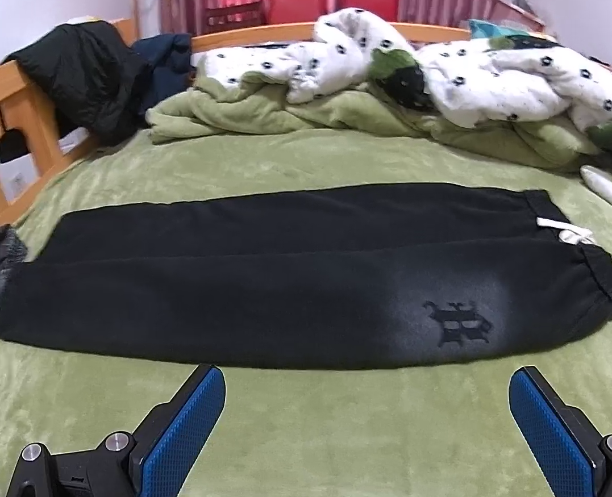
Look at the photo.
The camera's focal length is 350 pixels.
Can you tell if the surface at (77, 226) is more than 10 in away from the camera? yes
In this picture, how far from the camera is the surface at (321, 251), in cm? 46.4 cm from the camera.
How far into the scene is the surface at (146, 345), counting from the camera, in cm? The surface at (146, 345) sits about 35.4 cm away.
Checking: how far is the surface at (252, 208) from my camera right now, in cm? I'd estimate 55.6 cm.
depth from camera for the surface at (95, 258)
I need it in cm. I'd say 49.7 cm.
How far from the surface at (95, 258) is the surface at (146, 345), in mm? About 237 mm, straight-line.
